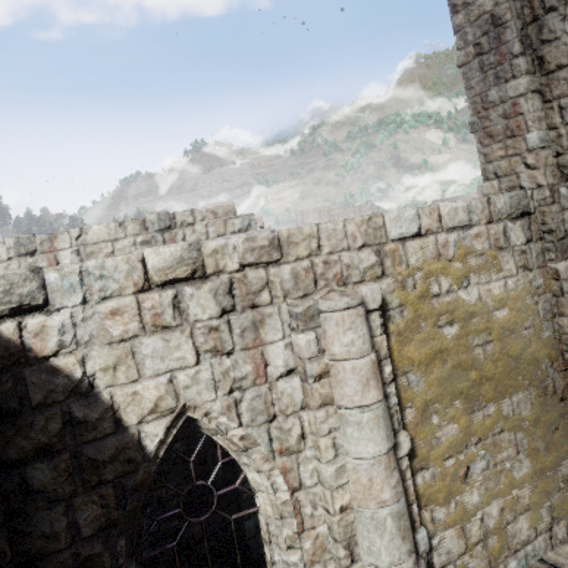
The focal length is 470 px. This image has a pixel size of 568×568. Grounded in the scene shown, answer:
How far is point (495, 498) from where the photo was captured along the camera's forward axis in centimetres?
773

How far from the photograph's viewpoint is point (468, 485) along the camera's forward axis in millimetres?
7498

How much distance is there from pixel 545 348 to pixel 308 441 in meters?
4.82

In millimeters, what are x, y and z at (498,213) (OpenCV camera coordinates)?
(3639, -1231, 7898)

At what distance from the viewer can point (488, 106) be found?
8.68 meters

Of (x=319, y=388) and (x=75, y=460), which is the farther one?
(x=319, y=388)

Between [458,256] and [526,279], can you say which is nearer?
[458,256]

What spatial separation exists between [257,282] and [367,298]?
59.9 inches

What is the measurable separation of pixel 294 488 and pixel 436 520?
2484 millimetres

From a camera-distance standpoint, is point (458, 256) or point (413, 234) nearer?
point (413, 234)

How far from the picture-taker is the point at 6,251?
8.11 metres

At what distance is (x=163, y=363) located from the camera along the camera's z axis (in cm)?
540

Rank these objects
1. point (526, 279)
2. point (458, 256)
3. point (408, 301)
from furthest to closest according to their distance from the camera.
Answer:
point (526, 279) → point (458, 256) → point (408, 301)

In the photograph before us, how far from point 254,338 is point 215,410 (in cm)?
95

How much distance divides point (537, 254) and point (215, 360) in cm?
613

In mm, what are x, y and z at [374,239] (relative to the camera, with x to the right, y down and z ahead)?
(1308, -664, 6723)

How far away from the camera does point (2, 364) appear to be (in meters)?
4.70

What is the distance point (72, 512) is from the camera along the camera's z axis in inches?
198

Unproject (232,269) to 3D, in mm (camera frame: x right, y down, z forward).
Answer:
(-629, -208, 5758)

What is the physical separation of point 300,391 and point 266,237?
2020mm

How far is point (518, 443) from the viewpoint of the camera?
8.04 metres

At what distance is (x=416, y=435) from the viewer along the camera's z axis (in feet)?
23.0

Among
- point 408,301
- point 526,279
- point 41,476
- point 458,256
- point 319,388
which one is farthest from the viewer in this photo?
point 526,279
